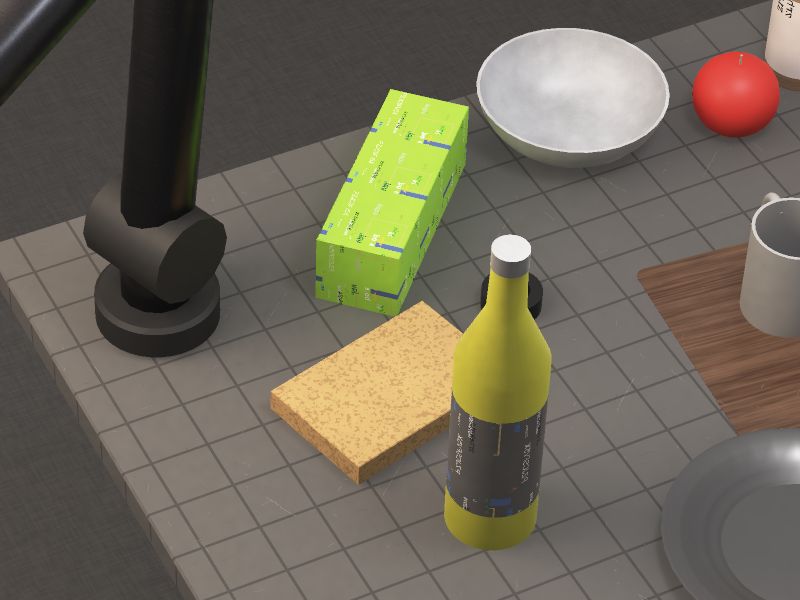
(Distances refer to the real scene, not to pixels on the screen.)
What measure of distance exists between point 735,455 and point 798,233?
0.800ft

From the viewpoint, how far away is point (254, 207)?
267.3 cm

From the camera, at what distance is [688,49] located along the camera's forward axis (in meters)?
2.854

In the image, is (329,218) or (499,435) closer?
(499,435)

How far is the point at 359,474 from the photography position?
7.954 feet

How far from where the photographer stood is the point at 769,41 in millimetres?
2805

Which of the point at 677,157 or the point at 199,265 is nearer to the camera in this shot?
the point at 199,265

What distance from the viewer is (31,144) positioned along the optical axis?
146.97 inches

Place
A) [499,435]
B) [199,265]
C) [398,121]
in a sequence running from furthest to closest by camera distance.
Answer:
[398,121], [199,265], [499,435]

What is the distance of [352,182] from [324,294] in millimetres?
102

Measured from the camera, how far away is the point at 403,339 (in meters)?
2.525

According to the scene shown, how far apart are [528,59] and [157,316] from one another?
19.18 inches

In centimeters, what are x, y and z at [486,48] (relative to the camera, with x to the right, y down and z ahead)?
(11.5, -33.3, 389.9)

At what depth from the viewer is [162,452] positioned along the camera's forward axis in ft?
8.048

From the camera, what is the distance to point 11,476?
3327 mm

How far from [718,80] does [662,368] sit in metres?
0.322

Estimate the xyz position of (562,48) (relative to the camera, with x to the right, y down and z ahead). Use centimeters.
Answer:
(15.4, -23.9, 279.0)
